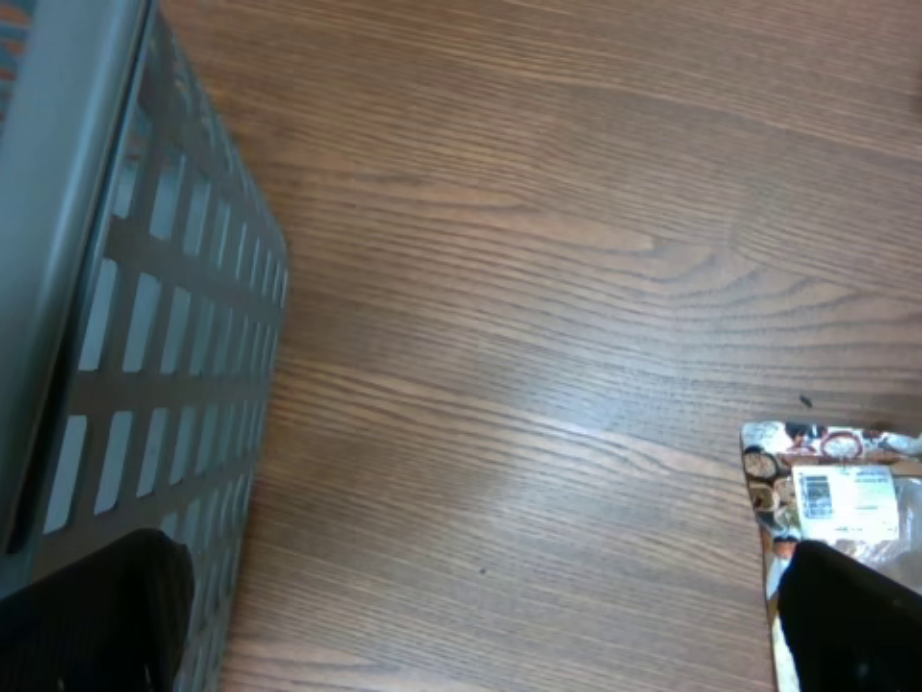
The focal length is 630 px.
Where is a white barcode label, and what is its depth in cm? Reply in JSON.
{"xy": [848, 496], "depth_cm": 37.2}
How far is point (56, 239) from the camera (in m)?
0.101
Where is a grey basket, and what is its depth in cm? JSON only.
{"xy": [75, 247], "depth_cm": 10.4}
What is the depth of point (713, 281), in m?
0.382
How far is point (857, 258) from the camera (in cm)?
38.4
